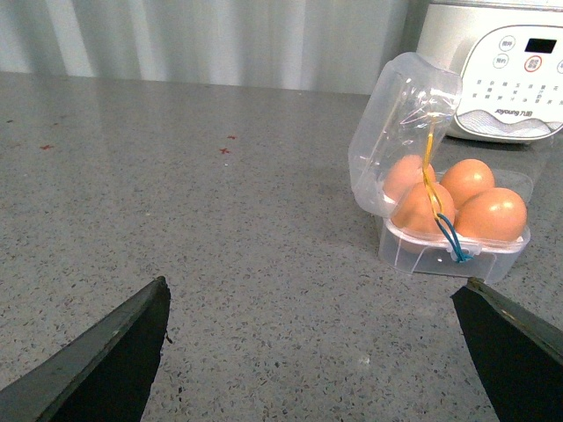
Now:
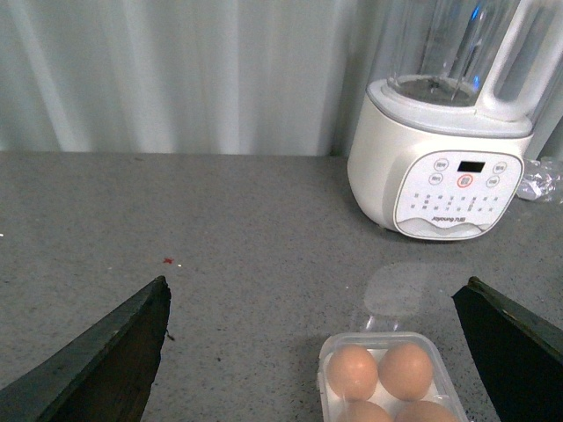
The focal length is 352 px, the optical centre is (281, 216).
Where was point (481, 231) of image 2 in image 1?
[550, 131]
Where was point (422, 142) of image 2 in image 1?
[487, 19]
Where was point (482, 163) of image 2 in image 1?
[553, 42]
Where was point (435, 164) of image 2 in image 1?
[501, 43]
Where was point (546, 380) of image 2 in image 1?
on the gripper
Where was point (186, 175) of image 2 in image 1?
[250, 99]
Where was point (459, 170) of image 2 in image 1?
[527, 50]
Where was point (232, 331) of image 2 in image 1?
[288, 175]
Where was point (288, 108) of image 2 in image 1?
[349, 41]
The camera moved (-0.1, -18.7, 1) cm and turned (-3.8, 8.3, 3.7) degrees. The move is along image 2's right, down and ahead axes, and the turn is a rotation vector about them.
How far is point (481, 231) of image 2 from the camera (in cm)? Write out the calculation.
Match in image 1: (550, 131)
Lens distortion: small
Without the rotation = (550, 131) rotated by (3.8, -8.3, -3.7) degrees = (475, 100)
Parallax in y = 100 - 231 = -131 px
Pixels from centre = 100 - 216 = -116 px
Depth = (focal length * move down - pixels from centre * move ahead) / parallax = (352 * (-18.7) - (-116) * 1) / (-131) = (-6582.4 - (-116)) / (-131) = -6466.4 / (-131) = 49.4 cm
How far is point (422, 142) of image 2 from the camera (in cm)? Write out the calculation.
Match in image 1: (487, 19)
Lens distortion: small
Without the rotation = (487, 19) rotated by (3.8, -8.3, -3.7) degrees = (417, -9)
Parallax in y = -9 - 142 = -151 px
Pixels from centre = -9 - 216 = -225 px
Depth = (focal length * move down - pixels from centre * move ahead) / parallax = (352 * (-18.7) - (-225) * 1) / (-151) = (-6582.4 - (-225)) / (-151) = -6357.4 / (-151) = 42.1 cm
